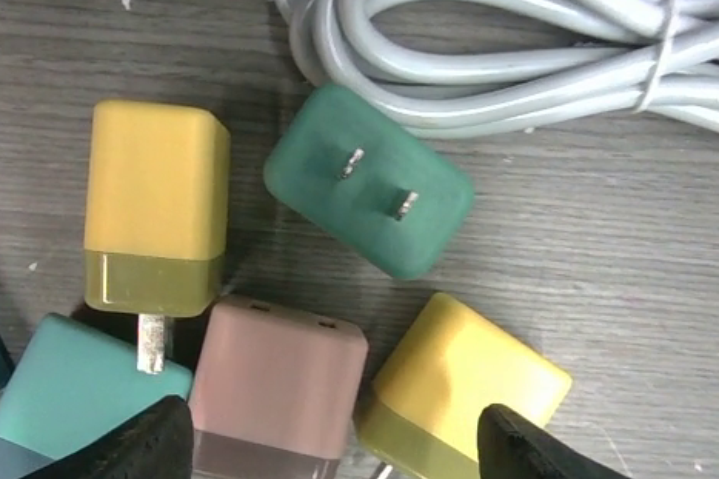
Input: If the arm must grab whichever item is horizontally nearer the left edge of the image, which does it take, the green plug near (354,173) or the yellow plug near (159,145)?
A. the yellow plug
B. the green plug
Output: A.
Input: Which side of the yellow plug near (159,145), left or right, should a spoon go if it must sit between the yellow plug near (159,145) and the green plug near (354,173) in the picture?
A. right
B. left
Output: A.
